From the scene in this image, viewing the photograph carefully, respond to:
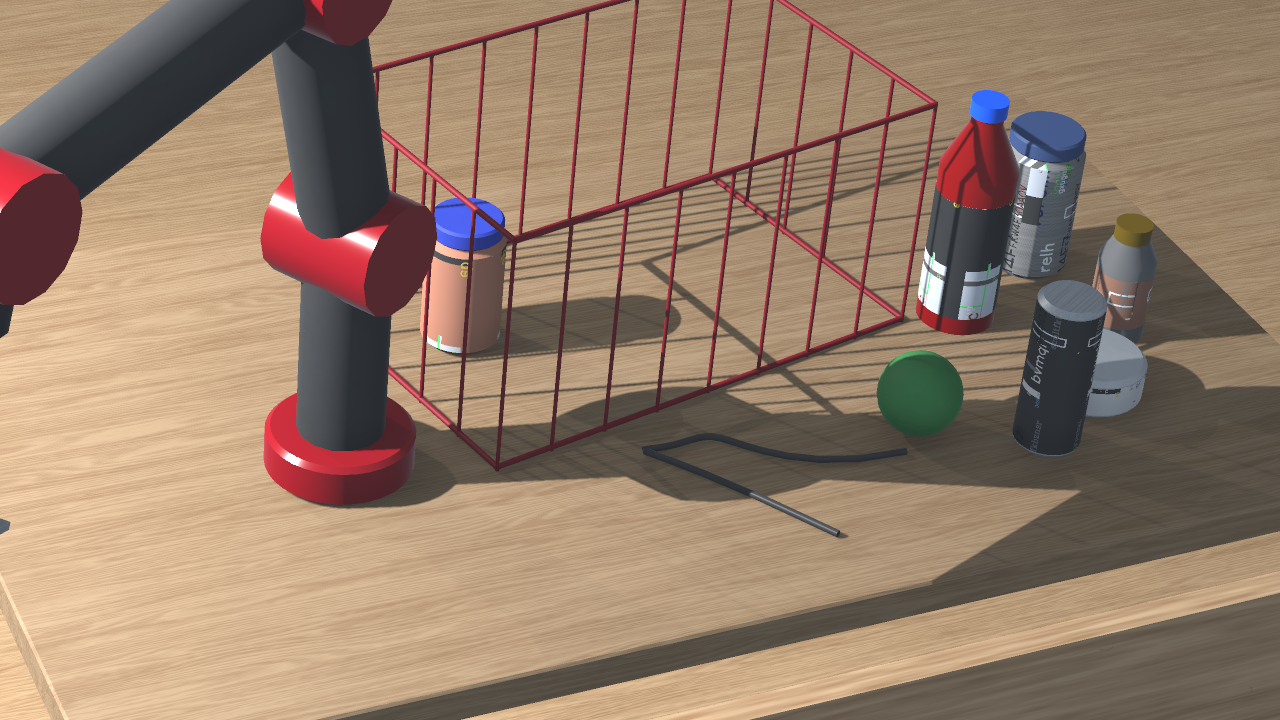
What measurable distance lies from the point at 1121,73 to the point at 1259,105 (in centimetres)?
20.9

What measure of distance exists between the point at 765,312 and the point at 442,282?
25.2 cm

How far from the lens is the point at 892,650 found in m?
3.727

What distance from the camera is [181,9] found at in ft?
6.759

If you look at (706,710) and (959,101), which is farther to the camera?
(959,101)

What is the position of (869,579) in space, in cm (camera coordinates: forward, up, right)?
(238.2, -15.9, 16.7)

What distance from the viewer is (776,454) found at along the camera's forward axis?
2.493 meters

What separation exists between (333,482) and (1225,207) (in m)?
2.479

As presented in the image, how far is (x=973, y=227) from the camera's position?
8.533ft

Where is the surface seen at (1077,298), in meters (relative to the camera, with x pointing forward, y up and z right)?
(2.470, 0.046, 0.330)

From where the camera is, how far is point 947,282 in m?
2.635

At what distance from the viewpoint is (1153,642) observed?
2113 millimetres

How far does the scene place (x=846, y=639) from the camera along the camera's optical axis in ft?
12.257

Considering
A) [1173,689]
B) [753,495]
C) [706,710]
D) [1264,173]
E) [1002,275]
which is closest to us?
[706,710]

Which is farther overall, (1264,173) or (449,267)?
(1264,173)

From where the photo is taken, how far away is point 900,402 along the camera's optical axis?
2498 millimetres

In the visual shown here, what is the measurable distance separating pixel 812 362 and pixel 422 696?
0.524 metres
